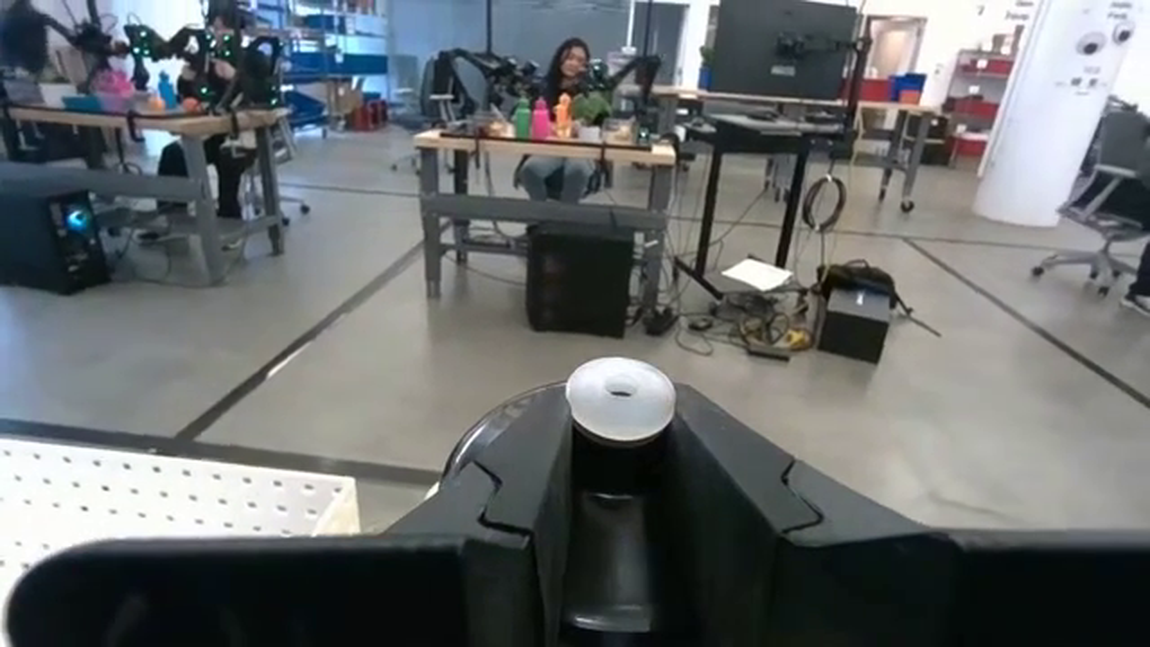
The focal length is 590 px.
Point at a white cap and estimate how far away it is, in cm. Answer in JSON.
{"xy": [620, 399], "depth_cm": 9.8}
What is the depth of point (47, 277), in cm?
285.9
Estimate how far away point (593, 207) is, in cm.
283.2
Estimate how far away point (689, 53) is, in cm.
502.8
